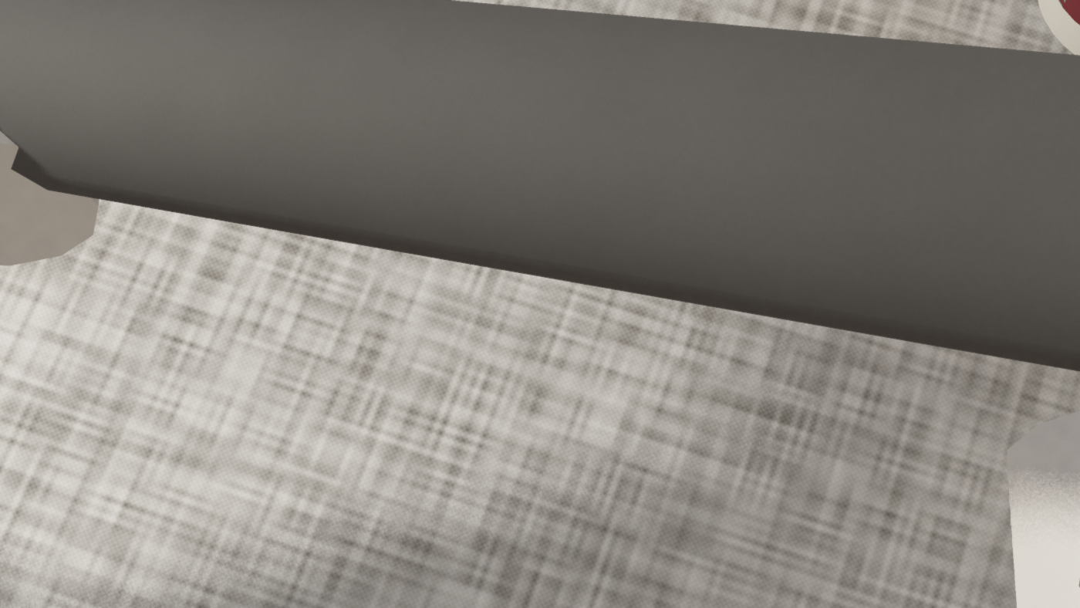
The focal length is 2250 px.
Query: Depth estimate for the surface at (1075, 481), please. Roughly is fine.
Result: Approx. 47 cm.
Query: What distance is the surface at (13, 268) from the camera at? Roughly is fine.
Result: Approx. 69 cm.
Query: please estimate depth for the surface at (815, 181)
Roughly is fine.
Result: Approx. 37 cm.
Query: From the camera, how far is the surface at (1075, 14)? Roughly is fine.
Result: Approx. 72 cm.
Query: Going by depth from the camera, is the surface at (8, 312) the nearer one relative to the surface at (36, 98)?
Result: Nope.
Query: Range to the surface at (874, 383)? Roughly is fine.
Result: Approx. 69 cm.
